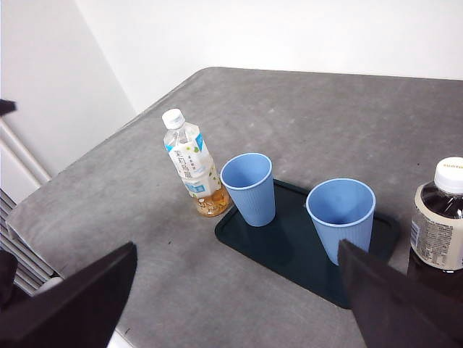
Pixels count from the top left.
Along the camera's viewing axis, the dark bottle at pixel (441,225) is 11.5 inches out.
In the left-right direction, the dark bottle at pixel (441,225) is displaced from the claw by 7.1 inches to the right.
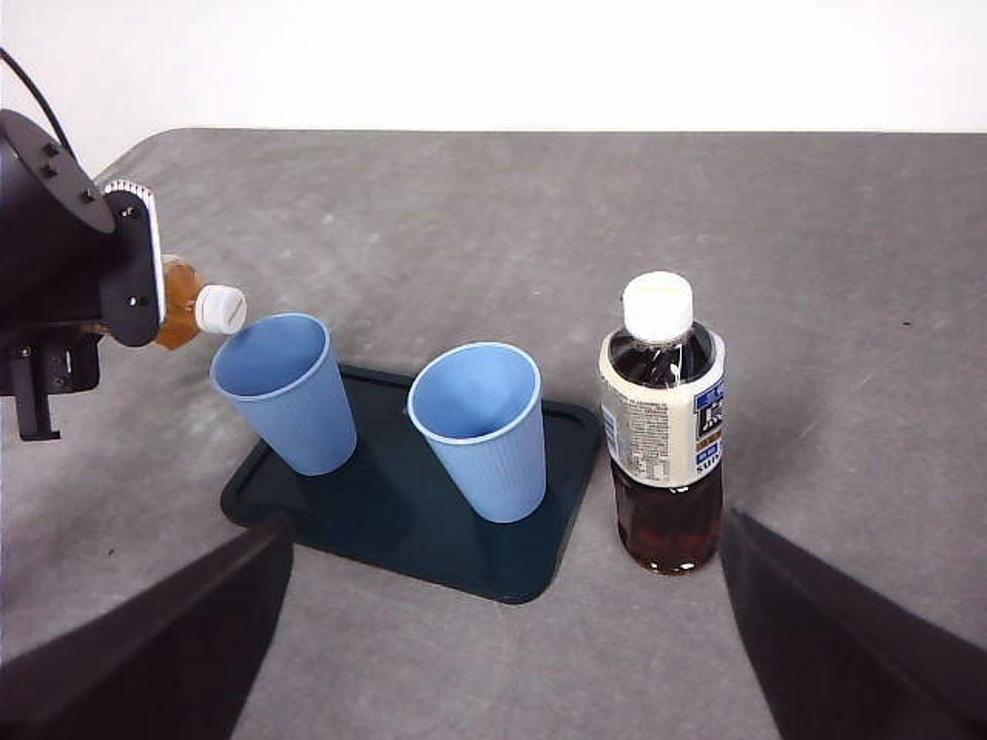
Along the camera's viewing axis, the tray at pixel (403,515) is 19.3 inches out.
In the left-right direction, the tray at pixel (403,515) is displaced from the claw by 2.9 inches to the left.
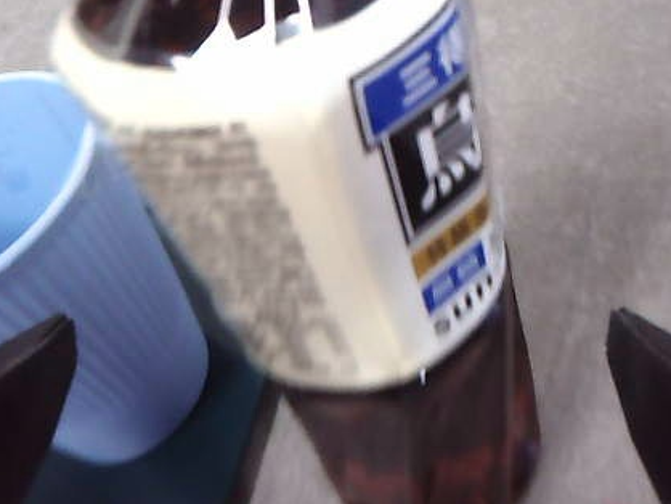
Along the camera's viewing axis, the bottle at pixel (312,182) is 3.7 inches out.
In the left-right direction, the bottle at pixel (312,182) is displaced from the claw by 0.2 inches to the left.
